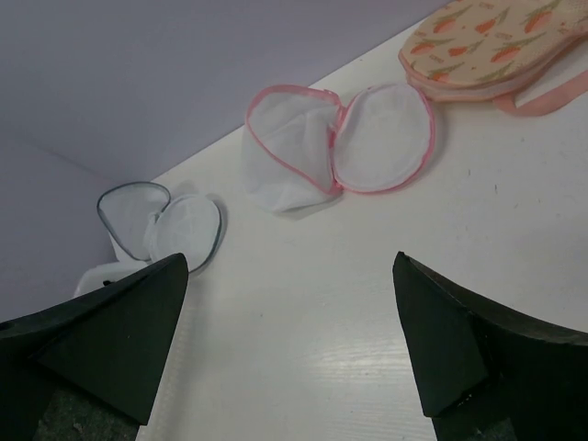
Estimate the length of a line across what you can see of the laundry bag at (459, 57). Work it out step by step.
Actual span: about 18.0 cm
Edges: (400, 57), (559, 57)
Span in the image = 559 - 400 = 159 px
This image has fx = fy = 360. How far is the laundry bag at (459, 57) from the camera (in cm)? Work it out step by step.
Distance from the camera = focal length * actual span / span in the image = 360 * 18.0 / 159 = 40.8 cm
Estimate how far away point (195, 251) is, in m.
0.66
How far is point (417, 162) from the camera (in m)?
0.44
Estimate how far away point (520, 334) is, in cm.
6.8
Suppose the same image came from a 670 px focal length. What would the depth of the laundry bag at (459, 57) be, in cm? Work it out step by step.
Distance from the camera = focal length * actual span / span in the image = 670 * 18.0 / 159 = 75.8 cm
